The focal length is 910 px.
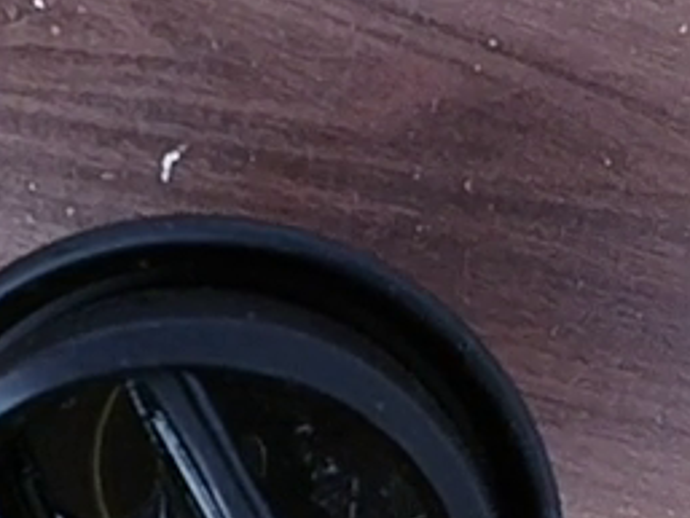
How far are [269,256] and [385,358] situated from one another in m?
0.018

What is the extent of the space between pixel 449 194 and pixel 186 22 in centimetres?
6.9

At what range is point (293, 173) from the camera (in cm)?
19.6

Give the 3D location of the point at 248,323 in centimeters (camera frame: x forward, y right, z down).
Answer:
(8.8, -0.9, 0.6)

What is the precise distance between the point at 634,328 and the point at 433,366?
110mm

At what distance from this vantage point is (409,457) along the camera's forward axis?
0.091 meters

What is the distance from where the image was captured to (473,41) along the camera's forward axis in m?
0.199

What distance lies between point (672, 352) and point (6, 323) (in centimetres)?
15.2

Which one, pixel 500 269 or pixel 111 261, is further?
pixel 500 269

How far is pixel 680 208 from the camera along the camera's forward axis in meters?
0.200

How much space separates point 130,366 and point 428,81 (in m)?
0.128

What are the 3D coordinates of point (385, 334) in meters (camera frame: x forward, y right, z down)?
(0.101, 0.004, 0.008)

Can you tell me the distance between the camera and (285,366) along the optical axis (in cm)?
8.8

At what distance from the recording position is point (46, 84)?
0.194 meters

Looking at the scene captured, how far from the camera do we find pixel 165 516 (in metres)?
0.094

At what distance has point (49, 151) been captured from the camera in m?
0.193

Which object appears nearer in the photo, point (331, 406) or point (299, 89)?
point (331, 406)

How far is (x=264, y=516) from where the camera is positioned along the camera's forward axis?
0.309 feet

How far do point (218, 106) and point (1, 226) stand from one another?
5.5cm

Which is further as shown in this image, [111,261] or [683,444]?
[683,444]

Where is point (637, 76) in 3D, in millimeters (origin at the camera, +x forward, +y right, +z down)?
(201, 68, -42)
